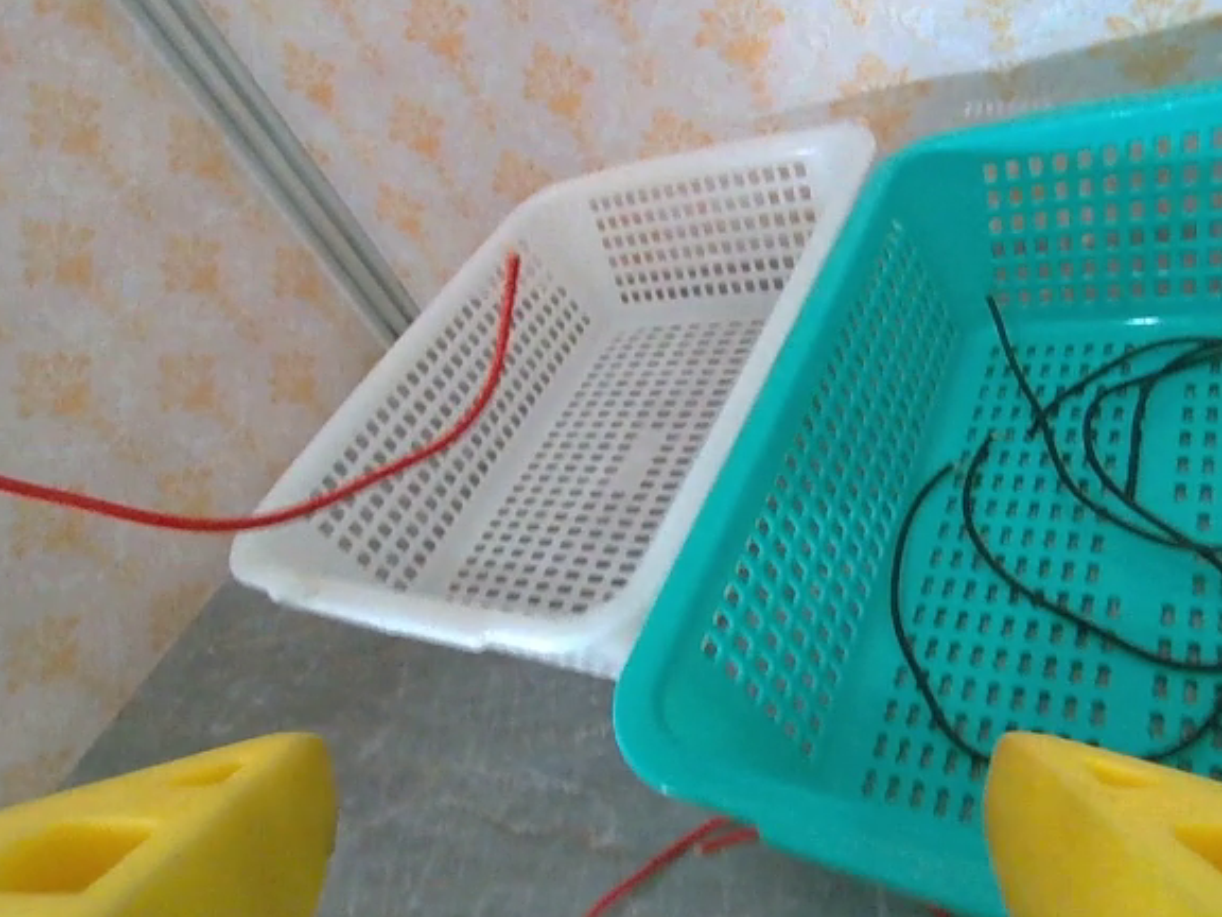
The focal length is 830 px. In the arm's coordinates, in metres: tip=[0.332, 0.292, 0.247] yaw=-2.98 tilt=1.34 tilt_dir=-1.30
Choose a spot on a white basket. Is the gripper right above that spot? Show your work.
White basket: pixel (529, 542)
Going straight down, the gripper lands: below the picture
Gap right in the picture ≈ -0.178 m
Gap up in the picture ≈ 0.288 m
Picture right, in the arm's axes = (cos(yaw), sin(yaw)) = (cos(-2.98), sin(-2.98)) = (-0.987, -0.161)
Picture up, in the arm's axes = (-sin(yaw), cos(yaw)) = (0.161, -0.987)
Move = gap right × picture right + gap up × picture up = -0.178 × (-0.987, -0.161) + 0.288 × (0.161, -0.987) = (0.222, -0.256) m
New position = tip + move = (0.332, 0.292) + (0.222, -0.256) = (0.554, 0.036) m
Distance to move = √(0.222² + (-0.256)²) = 0.339 m
Lined up (within 0.02 m)? 0.339 ≥ 0.02, so no
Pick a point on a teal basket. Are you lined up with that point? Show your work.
Teal basket: pixel (1119, 223)
Going straight down, the gripper lands: below the picture
Gap right in the picture ≈ 0.165 m
Gap up in the picture ≈ 0.324 m
Picture right, in the arm's axes = (cos(yaw), sin(yaw)) = (cos(-2.98), sin(-2.98)) = (-0.987, -0.161)
Picture up, in the arm's axes = (-sin(yaw), cos(yaw)) = (0.161, -0.987)
Move = gap right × picture right + gap up × picture up = 0.165 × (-0.987, -0.161) + 0.324 × (0.161, -0.987) = (-0.111, -0.346) m
New position = tip + move = (0.332, 0.292) + (-0.111, -0.346) = (0.221, -0.054) m
Distance to move = √((-0.111)² + (-0.346)²) = 0.363 m
Lined up (within 0.02 m)? 0.363 ≥ 0.02, so no
